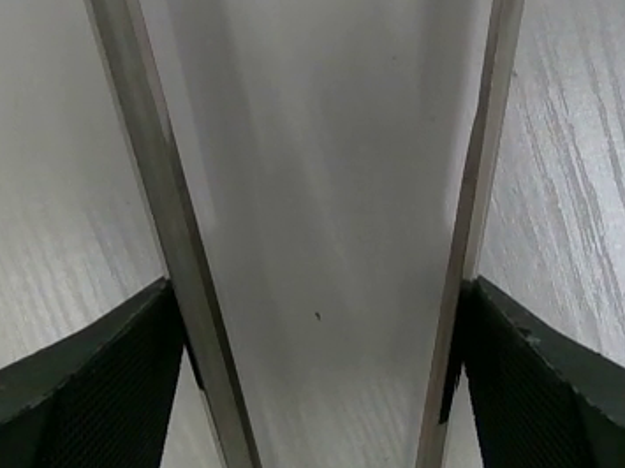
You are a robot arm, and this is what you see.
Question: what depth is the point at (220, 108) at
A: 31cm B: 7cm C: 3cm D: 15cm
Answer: D

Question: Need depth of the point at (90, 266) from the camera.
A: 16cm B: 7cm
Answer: A

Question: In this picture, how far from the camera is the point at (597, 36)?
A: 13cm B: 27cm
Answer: A

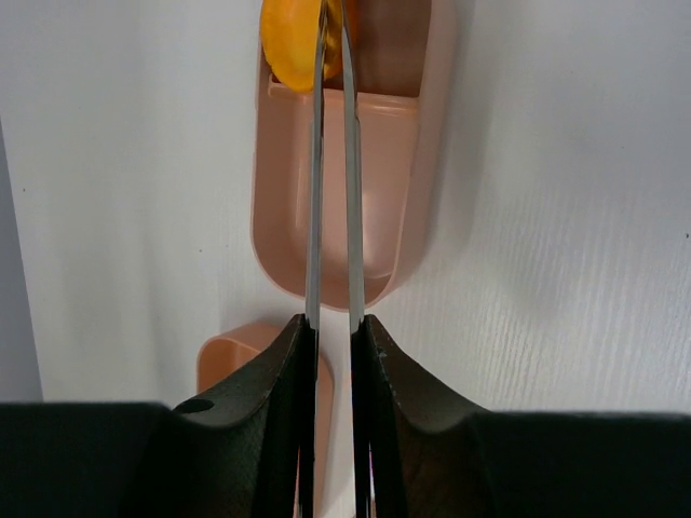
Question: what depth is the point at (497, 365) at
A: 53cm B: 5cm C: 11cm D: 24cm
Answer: D

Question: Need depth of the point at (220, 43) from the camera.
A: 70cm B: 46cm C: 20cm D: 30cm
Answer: D

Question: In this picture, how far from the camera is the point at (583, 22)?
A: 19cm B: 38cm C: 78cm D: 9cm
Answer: A

